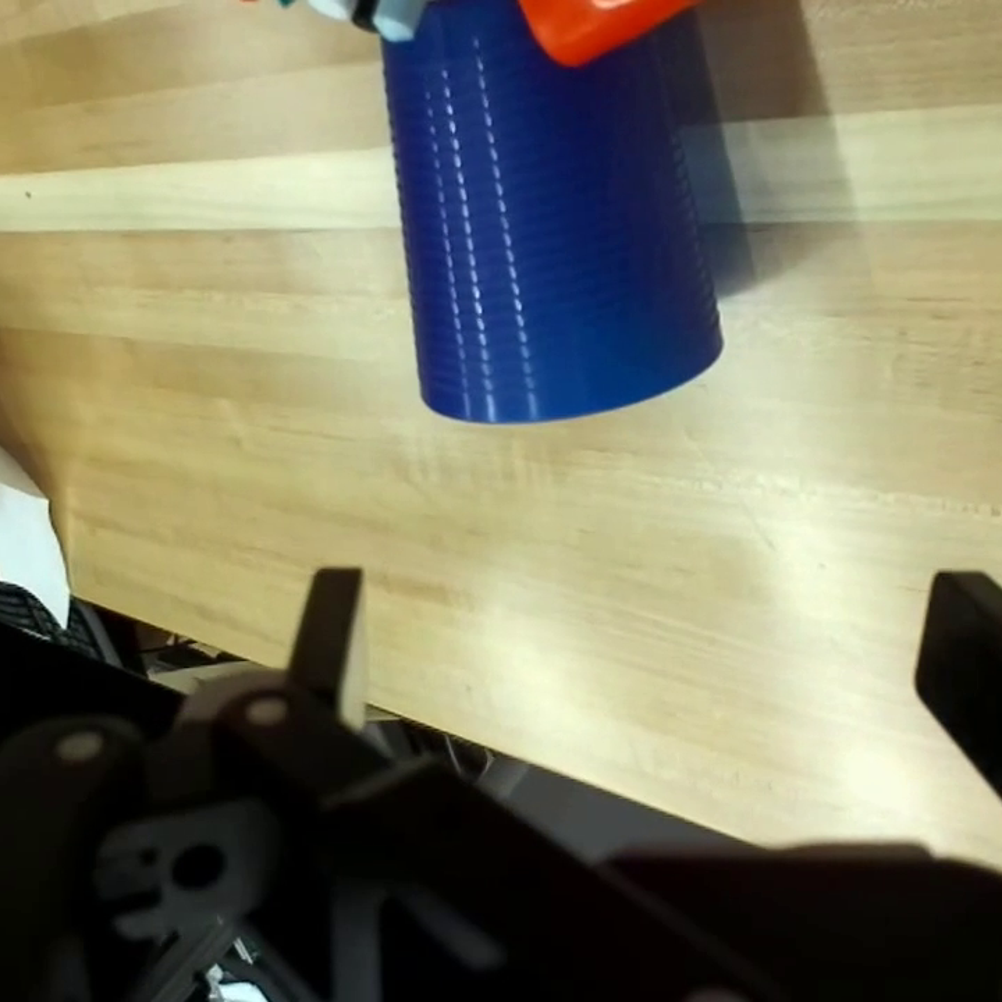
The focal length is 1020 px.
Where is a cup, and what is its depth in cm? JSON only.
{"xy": [553, 237], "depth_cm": 22.8}
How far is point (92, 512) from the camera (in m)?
0.601
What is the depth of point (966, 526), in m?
0.283
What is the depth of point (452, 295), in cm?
24.3
